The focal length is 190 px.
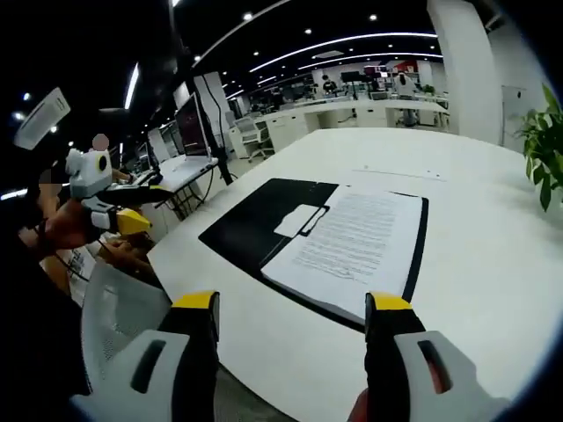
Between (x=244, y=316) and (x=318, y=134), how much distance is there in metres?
1.02

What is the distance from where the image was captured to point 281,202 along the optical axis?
48.5 cm

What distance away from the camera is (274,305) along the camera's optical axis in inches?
9.96

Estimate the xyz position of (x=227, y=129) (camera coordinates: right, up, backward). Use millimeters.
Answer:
(-1375, 1919, -3713)

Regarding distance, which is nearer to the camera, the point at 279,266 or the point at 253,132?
the point at 279,266

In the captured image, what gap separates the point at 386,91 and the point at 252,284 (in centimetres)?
438.5

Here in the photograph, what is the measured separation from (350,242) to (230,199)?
43.3 centimetres

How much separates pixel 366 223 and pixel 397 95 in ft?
14.66

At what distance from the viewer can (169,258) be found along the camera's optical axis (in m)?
0.41

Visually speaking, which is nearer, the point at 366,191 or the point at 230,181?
the point at 366,191

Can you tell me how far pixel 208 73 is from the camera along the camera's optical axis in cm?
343.2

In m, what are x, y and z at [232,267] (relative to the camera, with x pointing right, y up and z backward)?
(-0.108, -0.102, -0.339)

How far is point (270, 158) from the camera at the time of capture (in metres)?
0.84

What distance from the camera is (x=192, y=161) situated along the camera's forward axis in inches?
27.14

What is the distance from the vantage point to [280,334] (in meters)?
0.21

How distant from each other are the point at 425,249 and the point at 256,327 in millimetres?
294

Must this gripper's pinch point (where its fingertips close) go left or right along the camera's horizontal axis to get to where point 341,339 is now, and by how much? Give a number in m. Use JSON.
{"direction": "right", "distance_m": 0.061}

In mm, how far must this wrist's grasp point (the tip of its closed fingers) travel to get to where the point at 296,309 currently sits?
135

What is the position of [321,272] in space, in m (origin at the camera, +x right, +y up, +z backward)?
(0.049, -0.087, -0.266)

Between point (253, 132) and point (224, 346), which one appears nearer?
point (224, 346)

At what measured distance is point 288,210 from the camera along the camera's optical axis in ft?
1.46

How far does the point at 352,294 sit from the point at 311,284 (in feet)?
0.20

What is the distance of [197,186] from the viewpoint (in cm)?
194.5

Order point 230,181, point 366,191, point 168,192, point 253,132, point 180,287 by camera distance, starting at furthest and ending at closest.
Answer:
point 253,132 → point 230,181 → point 366,191 → point 180,287 → point 168,192

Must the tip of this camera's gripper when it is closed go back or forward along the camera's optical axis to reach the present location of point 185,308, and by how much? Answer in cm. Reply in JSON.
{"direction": "back", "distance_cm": 5.8}

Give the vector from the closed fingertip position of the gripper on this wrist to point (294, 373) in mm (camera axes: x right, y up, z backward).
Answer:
(3, -128, -37)

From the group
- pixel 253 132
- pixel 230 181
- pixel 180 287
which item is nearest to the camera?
pixel 180 287
